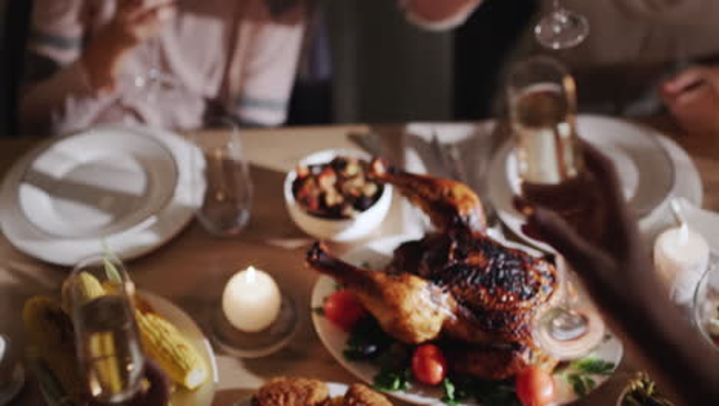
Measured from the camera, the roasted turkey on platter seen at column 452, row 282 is 51 in away.
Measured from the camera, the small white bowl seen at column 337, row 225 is 56 in away.
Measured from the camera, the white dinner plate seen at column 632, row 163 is 59 in away.
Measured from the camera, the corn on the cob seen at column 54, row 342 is 51 in away.
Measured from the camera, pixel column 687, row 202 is 56 in away.
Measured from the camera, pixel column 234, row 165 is 59 in away.
